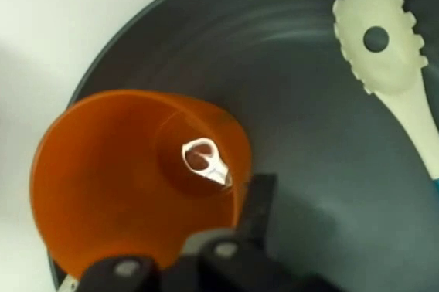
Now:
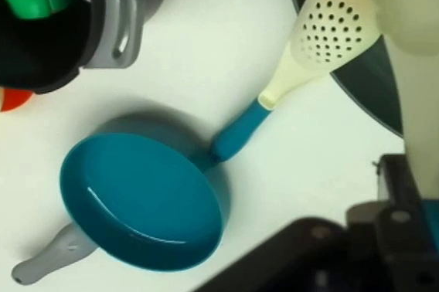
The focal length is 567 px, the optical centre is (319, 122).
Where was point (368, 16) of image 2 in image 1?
out of view
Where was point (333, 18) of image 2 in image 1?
out of view
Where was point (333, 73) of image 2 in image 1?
out of view
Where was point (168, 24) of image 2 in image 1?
out of view
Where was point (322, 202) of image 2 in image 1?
out of view
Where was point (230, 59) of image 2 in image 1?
out of view
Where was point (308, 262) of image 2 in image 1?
on the gripper
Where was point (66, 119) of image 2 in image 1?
out of view
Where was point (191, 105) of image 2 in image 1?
out of view
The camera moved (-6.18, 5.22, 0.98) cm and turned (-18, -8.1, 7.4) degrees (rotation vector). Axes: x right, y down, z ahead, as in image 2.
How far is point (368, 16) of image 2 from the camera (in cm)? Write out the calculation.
Same point in image 1: out of view, so can't triangulate
Estimated depth ≈ 26.8 cm
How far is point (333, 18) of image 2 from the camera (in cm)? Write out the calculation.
Same point in image 1: out of view, so can't triangulate
Estimated depth ≈ 27.3 cm
